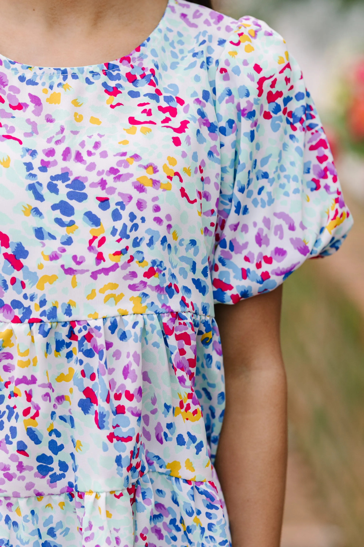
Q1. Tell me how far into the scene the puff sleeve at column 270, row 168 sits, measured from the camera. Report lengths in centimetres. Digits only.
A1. 86.7

